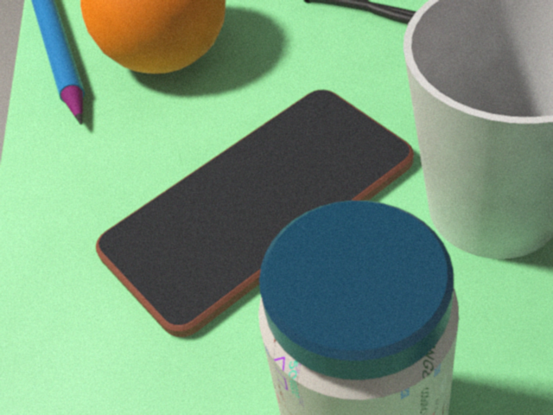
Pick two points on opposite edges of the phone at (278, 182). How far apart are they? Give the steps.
True size ≈ 15.0 cm
Edges: (132, 295), (367, 115)
Size in pixels = √((367 − 132)² + (295 − 115)²) = 296 px
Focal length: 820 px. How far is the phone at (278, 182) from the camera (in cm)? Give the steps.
Depth = focal length × true size ÷ size in pixels = 820 × 15.0 ÷ 296 = 41.6 cm
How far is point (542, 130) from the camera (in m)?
0.29
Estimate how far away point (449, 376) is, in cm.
25.8
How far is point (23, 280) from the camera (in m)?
0.39
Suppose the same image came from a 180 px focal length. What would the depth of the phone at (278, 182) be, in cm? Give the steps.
Depth = focal length × true size ÷ size in pixels = 180 × 15.0 ÷ 296 = 9.1 cm
